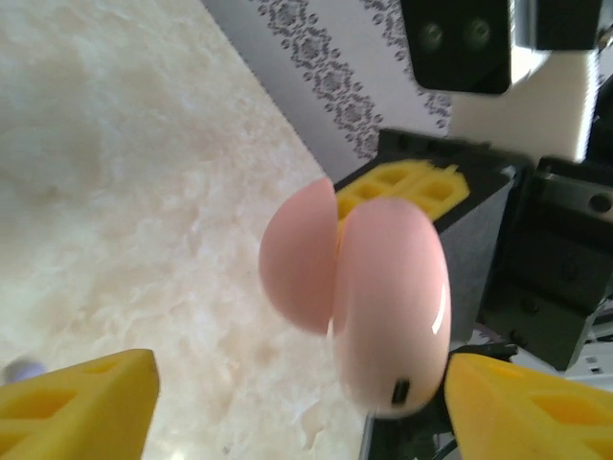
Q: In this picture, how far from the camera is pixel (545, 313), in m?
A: approximately 0.129 m
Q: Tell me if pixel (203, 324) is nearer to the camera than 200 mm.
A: no
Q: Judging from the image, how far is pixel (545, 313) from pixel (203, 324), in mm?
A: approximately 240 mm
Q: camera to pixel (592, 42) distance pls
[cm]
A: approximately 11.0 cm
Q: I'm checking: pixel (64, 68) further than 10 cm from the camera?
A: yes
